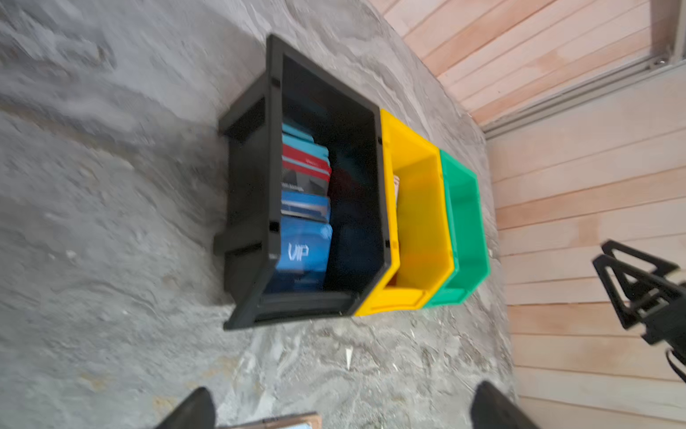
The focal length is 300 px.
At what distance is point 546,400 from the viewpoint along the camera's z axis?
66.0 cm

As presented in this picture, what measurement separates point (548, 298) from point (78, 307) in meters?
0.832

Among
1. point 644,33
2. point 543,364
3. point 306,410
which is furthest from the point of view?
point 543,364

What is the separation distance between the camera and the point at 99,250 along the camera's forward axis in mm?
173

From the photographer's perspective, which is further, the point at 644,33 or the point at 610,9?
the point at 644,33

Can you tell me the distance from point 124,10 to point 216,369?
0.792ft

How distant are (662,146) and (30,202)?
923 millimetres

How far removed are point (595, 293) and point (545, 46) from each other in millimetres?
490

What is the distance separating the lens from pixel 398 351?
1.178 ft

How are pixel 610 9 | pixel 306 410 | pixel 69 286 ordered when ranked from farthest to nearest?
pixel 610 9 > pixel 306 410 > pixel 69 286

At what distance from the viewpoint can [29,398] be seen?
5.58 inches

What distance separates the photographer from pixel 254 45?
0.946 ft

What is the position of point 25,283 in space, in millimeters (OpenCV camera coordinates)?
(-161, 33, 149)

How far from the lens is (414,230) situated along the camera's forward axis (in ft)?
1.180

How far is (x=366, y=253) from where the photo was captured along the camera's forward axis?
256mm

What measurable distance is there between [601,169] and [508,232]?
0.741 feet

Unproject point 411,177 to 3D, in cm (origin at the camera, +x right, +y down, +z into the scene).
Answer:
(8.3, -4.1, 36.6)

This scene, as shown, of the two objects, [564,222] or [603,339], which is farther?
[564,222]

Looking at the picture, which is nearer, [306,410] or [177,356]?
[177,356]

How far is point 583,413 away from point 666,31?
72.0 cm

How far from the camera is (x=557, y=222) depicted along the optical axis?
703 mm

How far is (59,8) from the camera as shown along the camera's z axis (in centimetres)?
18.5

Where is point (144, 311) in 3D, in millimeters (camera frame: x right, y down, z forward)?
(-123, 57, 183)
